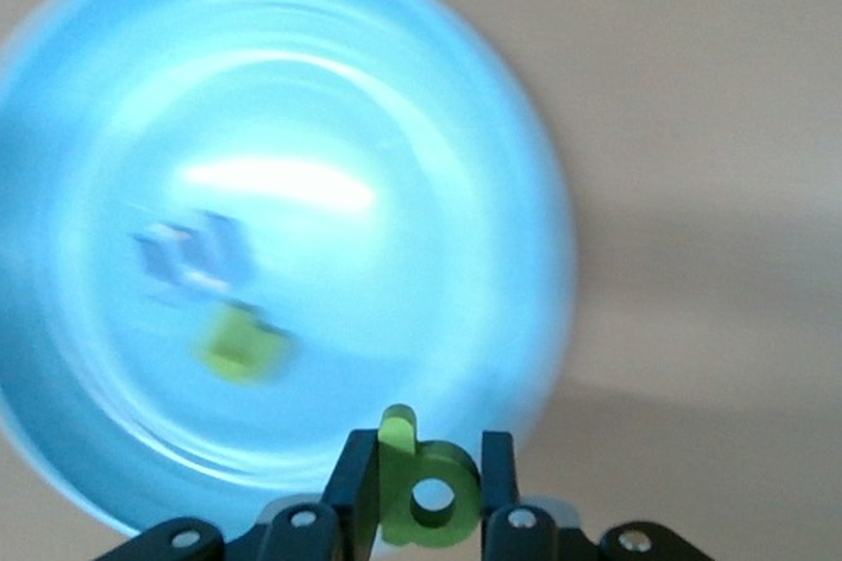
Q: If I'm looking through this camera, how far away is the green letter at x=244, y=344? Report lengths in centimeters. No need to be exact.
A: 22 centimeters
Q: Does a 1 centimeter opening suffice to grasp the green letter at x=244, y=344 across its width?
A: nope
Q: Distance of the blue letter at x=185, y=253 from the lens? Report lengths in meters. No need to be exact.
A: 0.22 meters
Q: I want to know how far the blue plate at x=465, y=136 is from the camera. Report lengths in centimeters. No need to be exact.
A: 21 centimeters
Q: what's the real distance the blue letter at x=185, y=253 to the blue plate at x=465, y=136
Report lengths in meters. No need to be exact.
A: 0.10 meters
